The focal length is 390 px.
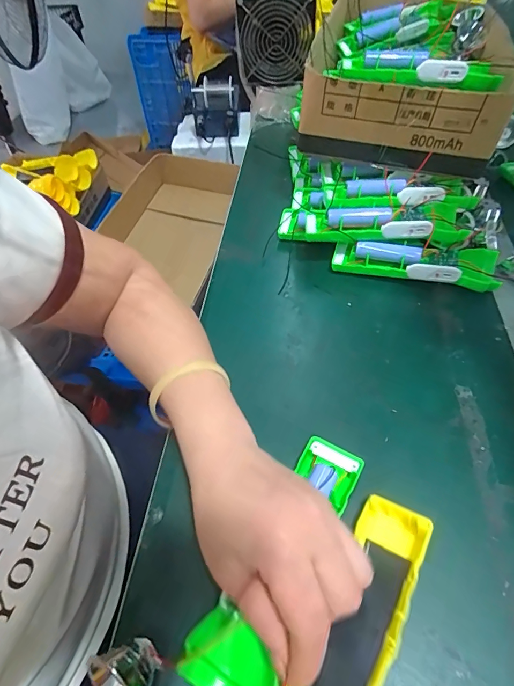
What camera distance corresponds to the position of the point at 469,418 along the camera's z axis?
1.075ft

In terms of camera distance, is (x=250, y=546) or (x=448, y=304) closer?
(x=250, y=546)

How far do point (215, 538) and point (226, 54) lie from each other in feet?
5.136

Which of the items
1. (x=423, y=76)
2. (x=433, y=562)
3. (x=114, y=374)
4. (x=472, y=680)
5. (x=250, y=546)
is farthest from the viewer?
(x=114, y=374)

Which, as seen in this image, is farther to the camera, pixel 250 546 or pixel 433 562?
pixel 433 562

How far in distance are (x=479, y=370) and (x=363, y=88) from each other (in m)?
0.298

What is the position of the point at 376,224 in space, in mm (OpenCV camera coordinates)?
(125, -124, 407)

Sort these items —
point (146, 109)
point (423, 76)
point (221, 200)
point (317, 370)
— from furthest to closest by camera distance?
point (146, 109), point (221, 200), point (423, 76), point (317, 370)

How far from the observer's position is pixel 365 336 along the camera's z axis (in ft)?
1.263

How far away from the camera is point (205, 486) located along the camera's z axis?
22.6 centimetres

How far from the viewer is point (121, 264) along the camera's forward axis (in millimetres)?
317

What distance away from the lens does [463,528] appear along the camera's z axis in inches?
10.91

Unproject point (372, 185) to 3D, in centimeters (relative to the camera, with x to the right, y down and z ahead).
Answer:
(13.1, -17.9, 44.1)

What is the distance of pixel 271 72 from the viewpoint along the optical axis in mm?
645

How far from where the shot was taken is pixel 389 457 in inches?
12.28

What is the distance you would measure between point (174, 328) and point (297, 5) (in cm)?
57.5

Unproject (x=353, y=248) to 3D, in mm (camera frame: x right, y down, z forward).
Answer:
(106, -105, 429)

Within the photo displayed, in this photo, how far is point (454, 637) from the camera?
244mm

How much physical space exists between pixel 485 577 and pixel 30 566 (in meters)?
0.271

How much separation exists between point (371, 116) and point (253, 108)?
1.219 ft

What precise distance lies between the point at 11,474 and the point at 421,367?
1.048 ft

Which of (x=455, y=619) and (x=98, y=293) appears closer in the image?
(x=455, y=619)

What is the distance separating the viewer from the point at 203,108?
0.991 meters
